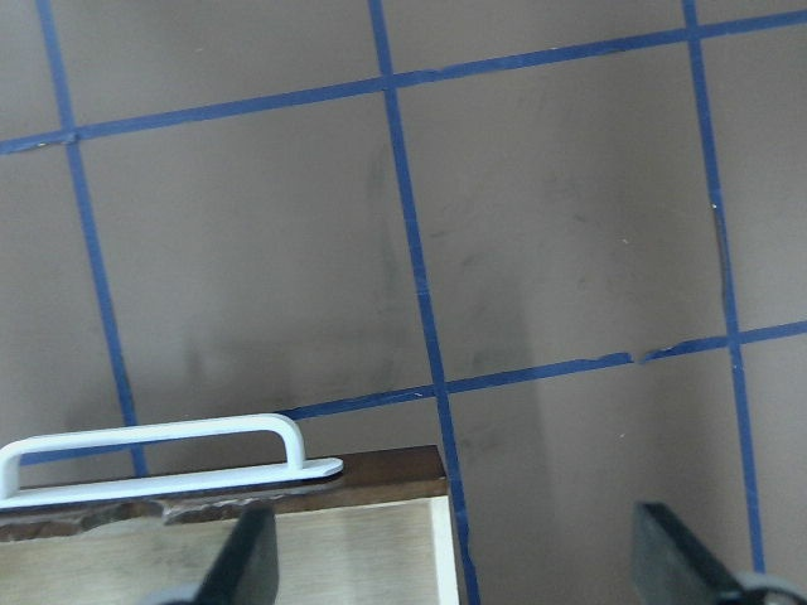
Suppose you drive the end effector forward by 20 cm. Would you still come up short of the white handle at pixel [298, 469]? Reply YES or NO.
NO.
Can you confirm the white handle at pixel [298, 469] lies to the right of the end effector? Reply YES or NO.
NO.
